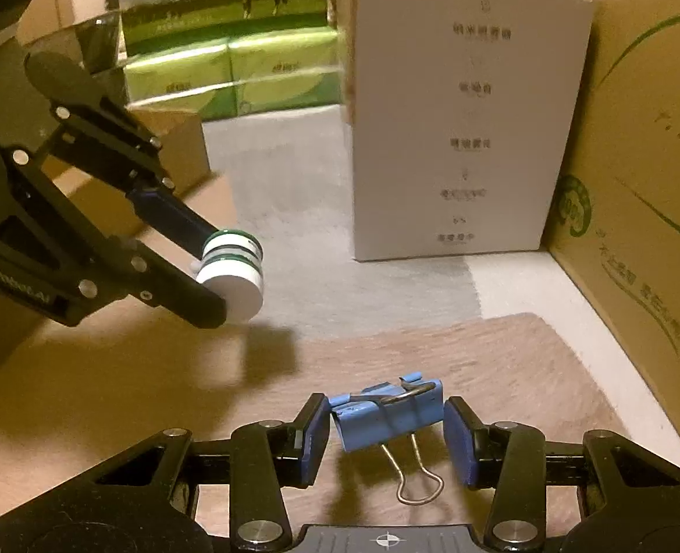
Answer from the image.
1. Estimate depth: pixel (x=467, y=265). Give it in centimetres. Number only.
27.3
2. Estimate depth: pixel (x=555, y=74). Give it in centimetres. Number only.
20.0
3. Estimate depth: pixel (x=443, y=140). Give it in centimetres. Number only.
22.7
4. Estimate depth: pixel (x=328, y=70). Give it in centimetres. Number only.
48.0
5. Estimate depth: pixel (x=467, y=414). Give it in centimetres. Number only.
10.8
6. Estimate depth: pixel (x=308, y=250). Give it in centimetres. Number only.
29.1
